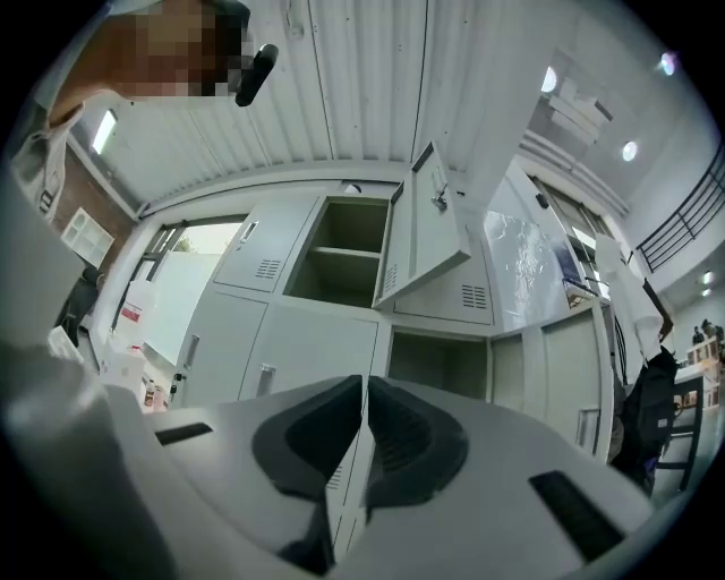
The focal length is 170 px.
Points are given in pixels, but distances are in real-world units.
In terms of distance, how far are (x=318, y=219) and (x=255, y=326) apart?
0.412m

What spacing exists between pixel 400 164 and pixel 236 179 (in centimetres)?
179.7

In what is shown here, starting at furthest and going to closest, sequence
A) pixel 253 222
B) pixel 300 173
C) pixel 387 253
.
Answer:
1. pixel 300 173
2. pixel 253 222
3. pixel 387 253

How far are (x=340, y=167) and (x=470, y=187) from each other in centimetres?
116.9

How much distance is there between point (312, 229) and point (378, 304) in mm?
358

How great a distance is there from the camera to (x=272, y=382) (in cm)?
33.1

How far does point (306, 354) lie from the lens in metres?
0.362

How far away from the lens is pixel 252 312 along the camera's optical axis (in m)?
0.415

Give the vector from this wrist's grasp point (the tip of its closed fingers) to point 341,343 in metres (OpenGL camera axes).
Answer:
(-0.044, -0.065, -0.264)

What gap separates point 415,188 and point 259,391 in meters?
0.635

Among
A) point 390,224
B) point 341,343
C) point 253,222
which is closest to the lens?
point 341,343

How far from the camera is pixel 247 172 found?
1500mm

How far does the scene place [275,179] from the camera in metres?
1.459

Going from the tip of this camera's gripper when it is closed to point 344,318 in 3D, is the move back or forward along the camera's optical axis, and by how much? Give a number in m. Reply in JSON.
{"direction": "forward", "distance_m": 0.290}

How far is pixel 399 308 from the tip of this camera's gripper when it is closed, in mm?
310

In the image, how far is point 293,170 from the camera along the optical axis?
1395 mm

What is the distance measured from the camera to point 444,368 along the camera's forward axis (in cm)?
63.9

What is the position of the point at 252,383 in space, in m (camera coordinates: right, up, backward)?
(-0.267, -0.220, -0.335)

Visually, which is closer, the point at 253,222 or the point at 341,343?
the point at 341,343

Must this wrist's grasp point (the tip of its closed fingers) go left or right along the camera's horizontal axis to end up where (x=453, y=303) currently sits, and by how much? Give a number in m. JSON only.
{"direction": "right", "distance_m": 0.232}

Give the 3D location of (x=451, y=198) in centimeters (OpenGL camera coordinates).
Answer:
(14.0, 14.9, -23.9)

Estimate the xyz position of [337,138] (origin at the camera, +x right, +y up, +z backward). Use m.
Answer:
(-0.245, 1.371, -1.227)

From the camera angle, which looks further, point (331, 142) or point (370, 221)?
point (331, 142)

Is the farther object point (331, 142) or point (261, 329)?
point (331, 142)

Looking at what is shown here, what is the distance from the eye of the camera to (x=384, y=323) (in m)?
0.389

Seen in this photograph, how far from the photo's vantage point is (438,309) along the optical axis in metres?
0.397

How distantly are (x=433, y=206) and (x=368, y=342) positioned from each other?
314mm
